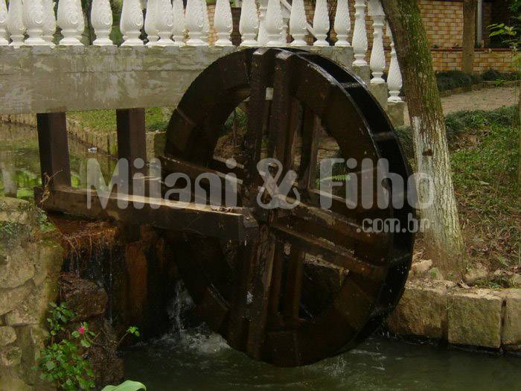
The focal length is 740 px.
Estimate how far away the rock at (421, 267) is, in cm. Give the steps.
Opposite edges: (410, 271), (432, 263)
Physical size ≈ 18.7 cm
Size in pixels = √((432 - 410)² + (271 - 263)²) = 23 px
Distance = focal length · physical size / size in pixels = 740 · 18.7 / 23 = 601.7 cm
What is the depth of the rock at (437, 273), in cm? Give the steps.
Opposite edges: (431, 267), (444, 280)
Physical size ≈ 13.8 cm
Size in pixels = √((444 - 431)² + (280 - 267)²) = 18 px
Distance = focal length · physical size / size in pixels = 740 · 13.8 / 18 = 567.3 cm
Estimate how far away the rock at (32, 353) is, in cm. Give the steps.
Opposite edges: (31, 325), (34, 389)
Physical size ≈ 39.9 cm
Size in pixels = √((34 - 31)² + (389 - 325)²) = 64 px
Distance = focal length · physical size / size in pixels = 740 · 39.9 / 64 = 461.3 cm
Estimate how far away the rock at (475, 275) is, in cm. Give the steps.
Opposite edges: (463, 280), (487, 268)
Physical size ≈ 21.7 cm
Size in pixels = √((487 - 463)² + (280 - 268)²) = 27 px
Distance = focal length · physical size / size in pixels = 740 · 21.7 / 27 = 594.7 cm
